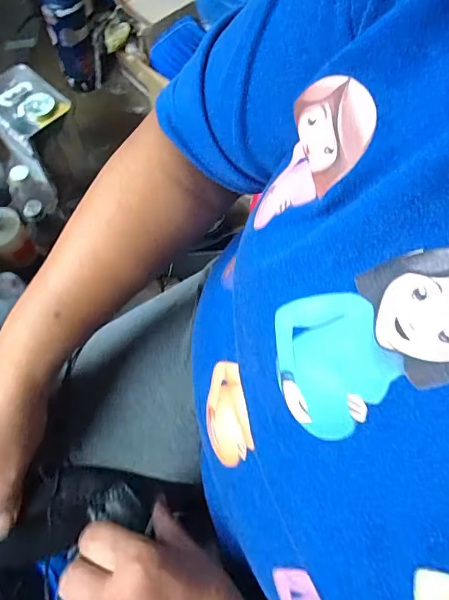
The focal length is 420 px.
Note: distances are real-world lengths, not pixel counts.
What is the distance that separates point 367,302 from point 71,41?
3.182ft

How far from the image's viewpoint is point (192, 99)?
236 mm

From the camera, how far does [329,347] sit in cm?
16.7

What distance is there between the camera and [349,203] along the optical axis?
0.152 metres

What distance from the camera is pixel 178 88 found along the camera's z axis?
245 millimetres

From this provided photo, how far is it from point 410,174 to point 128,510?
1.010 feet

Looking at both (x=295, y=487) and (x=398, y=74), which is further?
(x=295, y=487)

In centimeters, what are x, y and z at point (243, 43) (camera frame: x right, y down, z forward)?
(1.0, -13.3, 19.3)

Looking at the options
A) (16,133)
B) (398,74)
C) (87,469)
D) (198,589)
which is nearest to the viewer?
(398,74)

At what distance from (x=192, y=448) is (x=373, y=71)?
1.035 ft

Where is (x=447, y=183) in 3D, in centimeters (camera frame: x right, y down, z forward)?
(7.3, -3.9, 13.5)

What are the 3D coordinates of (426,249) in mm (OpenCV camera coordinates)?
(67, -18, 141)

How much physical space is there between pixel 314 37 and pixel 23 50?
1.127 meters

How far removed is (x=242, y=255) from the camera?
8.28 inches

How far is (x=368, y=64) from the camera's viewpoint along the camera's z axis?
140 millimetres

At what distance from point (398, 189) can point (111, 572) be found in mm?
272

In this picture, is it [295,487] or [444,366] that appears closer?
[444,366]

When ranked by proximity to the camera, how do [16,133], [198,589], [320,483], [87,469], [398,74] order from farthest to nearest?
[16,133]
[87,469]
[198,589]
[320,483]
[398,74]

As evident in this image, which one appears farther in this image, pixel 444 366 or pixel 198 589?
pixel 198 589

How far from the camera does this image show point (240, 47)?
0.195 m

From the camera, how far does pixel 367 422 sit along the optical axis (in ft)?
0.546

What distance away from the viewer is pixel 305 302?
16.7 cm

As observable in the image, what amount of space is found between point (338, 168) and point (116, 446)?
0.280 m
